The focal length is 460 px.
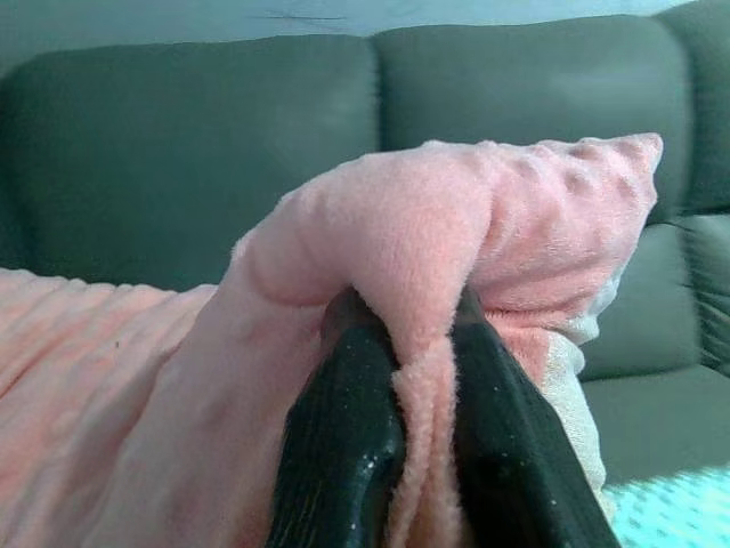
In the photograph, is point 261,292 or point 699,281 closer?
point 261,292

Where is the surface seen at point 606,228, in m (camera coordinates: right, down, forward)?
(0.060, -0.010, 0.114)

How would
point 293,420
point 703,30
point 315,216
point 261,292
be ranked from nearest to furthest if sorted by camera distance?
point 293,420, point 315,216, point 261,292, point 703,30

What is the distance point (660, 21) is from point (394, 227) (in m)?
1.029

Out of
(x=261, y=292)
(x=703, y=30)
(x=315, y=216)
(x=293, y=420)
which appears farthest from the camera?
(x=703, y=30)

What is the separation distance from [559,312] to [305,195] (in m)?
0.068

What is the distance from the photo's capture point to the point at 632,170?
0.131 m

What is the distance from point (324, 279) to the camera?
9.7 cm

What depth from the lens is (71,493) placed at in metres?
0.148

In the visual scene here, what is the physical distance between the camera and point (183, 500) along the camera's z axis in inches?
3.64

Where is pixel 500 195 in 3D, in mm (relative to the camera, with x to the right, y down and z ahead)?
(29, -16, 101)

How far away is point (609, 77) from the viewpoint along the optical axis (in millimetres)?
789

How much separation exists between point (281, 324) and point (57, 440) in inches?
4.76

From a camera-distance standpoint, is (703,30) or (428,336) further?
(703,30)

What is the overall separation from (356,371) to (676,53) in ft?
3.354

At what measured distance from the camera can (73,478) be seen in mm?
153

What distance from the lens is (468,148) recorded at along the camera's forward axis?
11.1 centimetres

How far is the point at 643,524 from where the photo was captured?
404 mm

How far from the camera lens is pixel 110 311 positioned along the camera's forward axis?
23.8 cm

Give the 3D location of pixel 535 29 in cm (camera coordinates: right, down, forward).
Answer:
(29.3, -41.5, 79.5)

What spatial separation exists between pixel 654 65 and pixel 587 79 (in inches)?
5.39

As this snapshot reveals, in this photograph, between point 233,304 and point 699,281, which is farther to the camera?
point 699,281

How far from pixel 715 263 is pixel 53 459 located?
1041 mm
